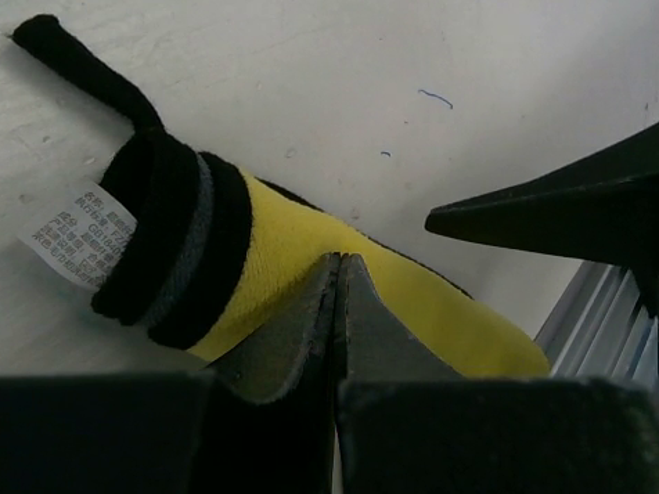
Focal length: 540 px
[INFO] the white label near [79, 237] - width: 18 millimetres
